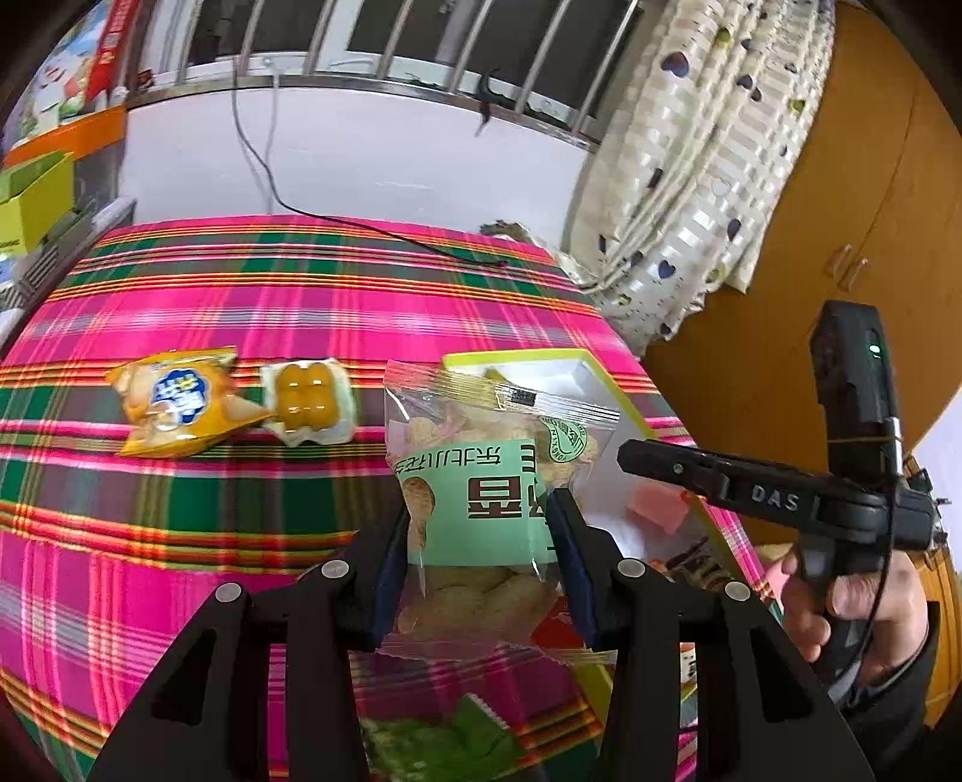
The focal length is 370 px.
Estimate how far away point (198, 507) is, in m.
0.166
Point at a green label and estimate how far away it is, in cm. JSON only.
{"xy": [472, 498], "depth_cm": 9.5}
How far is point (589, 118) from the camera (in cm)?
63.6
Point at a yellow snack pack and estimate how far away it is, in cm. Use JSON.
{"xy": [181, 405], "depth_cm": 15.9}
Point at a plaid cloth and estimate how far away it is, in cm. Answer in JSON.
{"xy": [238, 500], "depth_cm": 18.0}
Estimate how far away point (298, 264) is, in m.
0.360
